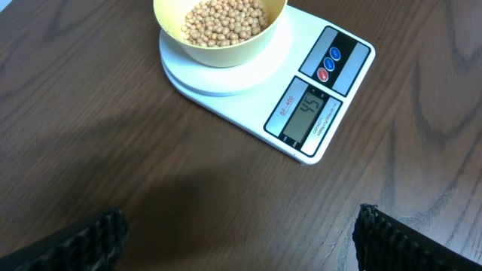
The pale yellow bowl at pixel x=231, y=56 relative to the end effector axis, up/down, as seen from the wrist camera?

up by 0.041 meters

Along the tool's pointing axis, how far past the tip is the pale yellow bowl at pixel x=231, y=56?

about 0.152 meters

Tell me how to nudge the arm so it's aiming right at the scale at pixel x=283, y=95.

right by 0.042 meters, up by 0.001 meters

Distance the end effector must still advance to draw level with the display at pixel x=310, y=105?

about 0.161 meters

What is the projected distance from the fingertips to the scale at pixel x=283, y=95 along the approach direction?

about 0.169 meters

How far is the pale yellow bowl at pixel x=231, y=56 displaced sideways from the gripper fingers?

left by 0.009 meters

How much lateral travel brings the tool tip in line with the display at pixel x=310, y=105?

right by 0.068 meters

